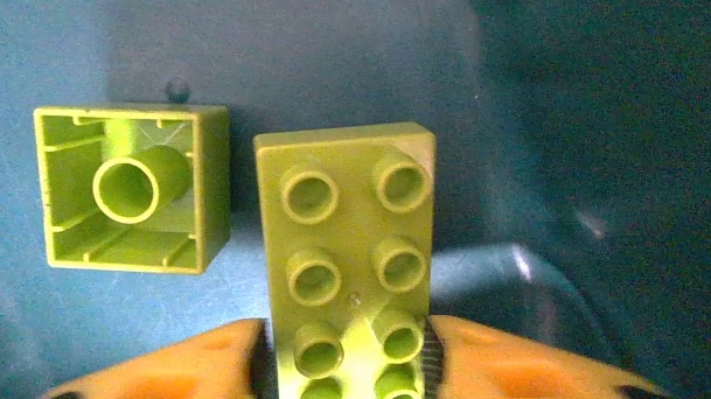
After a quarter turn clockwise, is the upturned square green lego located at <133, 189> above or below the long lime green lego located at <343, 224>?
above

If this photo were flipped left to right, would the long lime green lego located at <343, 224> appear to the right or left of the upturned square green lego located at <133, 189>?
left

